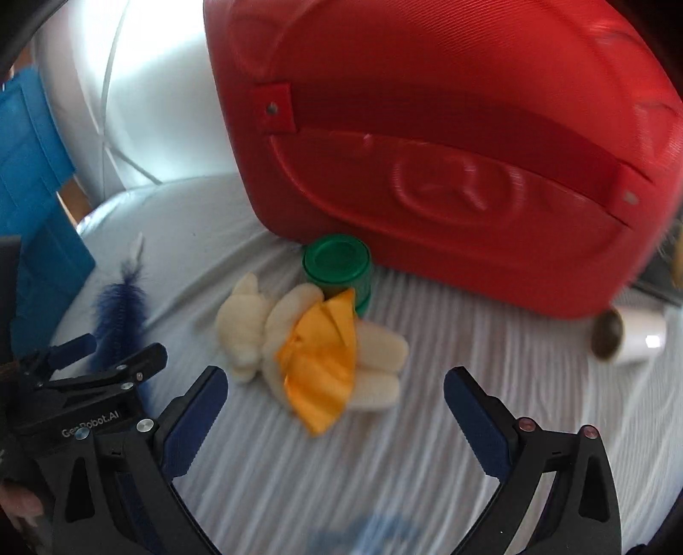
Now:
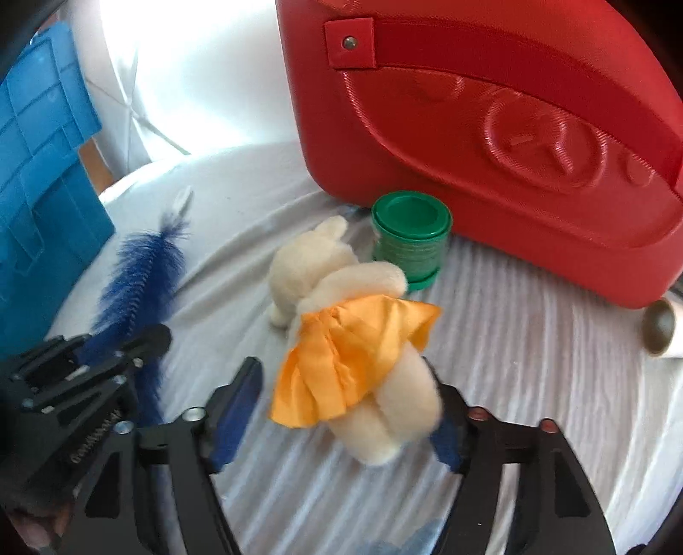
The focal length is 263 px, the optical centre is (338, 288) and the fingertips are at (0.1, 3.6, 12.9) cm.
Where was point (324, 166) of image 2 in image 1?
[267, 212]
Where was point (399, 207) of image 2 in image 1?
[324, 254]
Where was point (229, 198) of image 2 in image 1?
[194, 234]
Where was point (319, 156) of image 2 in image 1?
[261, 203]
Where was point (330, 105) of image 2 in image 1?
[263, 165]
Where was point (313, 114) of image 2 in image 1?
[251, 168]
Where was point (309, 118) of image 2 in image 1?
[248, 172]
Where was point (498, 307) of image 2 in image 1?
[427, 329]
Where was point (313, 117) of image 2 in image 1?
[252, 171]
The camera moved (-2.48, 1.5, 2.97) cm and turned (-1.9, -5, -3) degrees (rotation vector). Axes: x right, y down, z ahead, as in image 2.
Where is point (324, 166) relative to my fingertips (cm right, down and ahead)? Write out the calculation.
In image 1: (267, 212)
Lens distortion: too large to triangulate
Depth ≈ 16.0 cm
Right of the camera ≈ -0.9 cm
Down from the camera ≈ -8.0 cm
Offset = (right, down, depth) - fingertips = (-0.9, -8.0, 16.0) - (0.1, 3.6, 12.9) = (-1.0, -11.6, 3.1) cm
Between the fingers? no
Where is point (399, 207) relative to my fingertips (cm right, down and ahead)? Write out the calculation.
In image 1: (324, 254)
Lens distortion: small
Corrected for the turn = (324, 254) rotated by (1.9, 5, 3) degrees = (349, 245)
Parallax in x = 349 - 399 = -50 px
Pixels from centre = 349 - 338 = 11 px
Depth = (focal length × move right - pixels from centre × move ahead) / parallax = (263 × (-2.48) - 11 × 2.97) / (-50) = (-652.24 - 32.67) / (-50) = -684.91 / (-50) = 13.7 cm
Right of the camera ≈ 3.4 cm
Down from the camera ≈ -4.4 cm
Offset = (right, down, depth) - fingertips = (3.4, -4.4, 13.7) - (0.1, 3.6, 12.9) = (3.3, -8.0, 0.8) cm
Between the fingers? no
